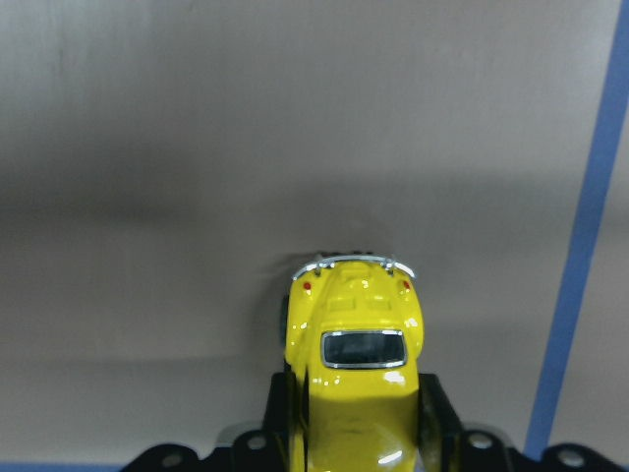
(1) Find the depth of pixel column 425, row 64. Roughly is fine. Say it as you would aloud.
Solution: Fifteen centimetres.
(2) Give the depth of pixel column 539, row 225 relative to the camera. Roughly is fine. Say it as you would aloud.
Solution: Sixteen centimetres.
(3) closest to cam between pixel column 58, row 321 and pixel column 342, row 432?
Solution: Pixel column 342, row 432.
(4) Straight-line distance, pixel column 124, row 297 to pixel column 342, row 432? Roughly is fine. Say it as you would aloud.
Solution: Nine centimetres.
(5) How far away does pixel column 309, row 245 sit from the point where this was shot? Roughly is fine. Say it as you would aloud.
Solution: Sixteen centimetres.
(6) Tell me the distance between pixel column 387, row 187 and pixel column 58, row 321. Roughly is fine. Say it as you would aloud.
Solution: Thirteen centimetres.
(7) depth from camera for pixel column 124, row 297
Roughly is fine. Say it as you would aloud.
Solution: Sixteen centimetres.
